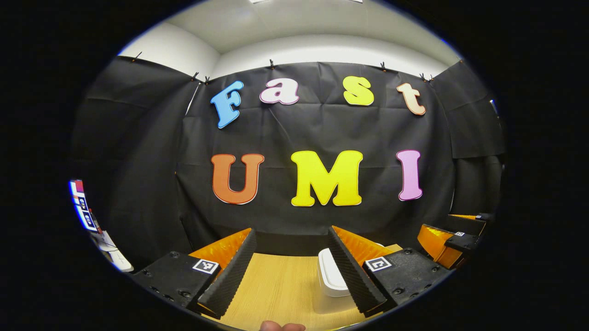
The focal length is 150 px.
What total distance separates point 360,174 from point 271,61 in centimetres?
95.0

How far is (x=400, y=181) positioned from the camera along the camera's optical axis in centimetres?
57.3

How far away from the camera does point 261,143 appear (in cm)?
69.4

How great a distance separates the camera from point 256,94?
72.6 cm

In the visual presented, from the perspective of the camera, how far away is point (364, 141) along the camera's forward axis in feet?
2.128

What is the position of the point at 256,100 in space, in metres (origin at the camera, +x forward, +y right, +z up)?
(0.720, -0.202, 0.440)

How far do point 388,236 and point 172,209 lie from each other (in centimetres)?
119.9

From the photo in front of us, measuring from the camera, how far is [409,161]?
56.1 centimetres

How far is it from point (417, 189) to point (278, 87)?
972mm

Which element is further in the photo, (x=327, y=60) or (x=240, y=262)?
(x=327, y=60)

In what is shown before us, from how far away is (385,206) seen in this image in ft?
1.929

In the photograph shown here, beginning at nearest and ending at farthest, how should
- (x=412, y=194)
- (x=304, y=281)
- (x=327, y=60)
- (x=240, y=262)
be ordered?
1. (x=240, y=262)
2. (x=304, y=281)
3. (x=412, y=194)
4. (x=327, y=60)

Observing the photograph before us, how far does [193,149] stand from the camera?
69.4cm

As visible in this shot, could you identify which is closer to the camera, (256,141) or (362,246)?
(362,246)

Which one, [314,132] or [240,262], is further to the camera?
[314,132]

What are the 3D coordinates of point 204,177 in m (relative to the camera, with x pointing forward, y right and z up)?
(0.697, -0.482, -0.047)

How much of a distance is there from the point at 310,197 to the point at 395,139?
543 mm

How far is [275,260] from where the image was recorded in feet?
1.999

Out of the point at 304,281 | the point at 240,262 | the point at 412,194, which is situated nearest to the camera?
the point at 240,262

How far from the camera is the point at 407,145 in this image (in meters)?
0.562

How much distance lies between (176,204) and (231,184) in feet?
1.347

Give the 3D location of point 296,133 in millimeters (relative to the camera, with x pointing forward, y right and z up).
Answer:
(681, 16, 197)

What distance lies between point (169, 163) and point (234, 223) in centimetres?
54.9
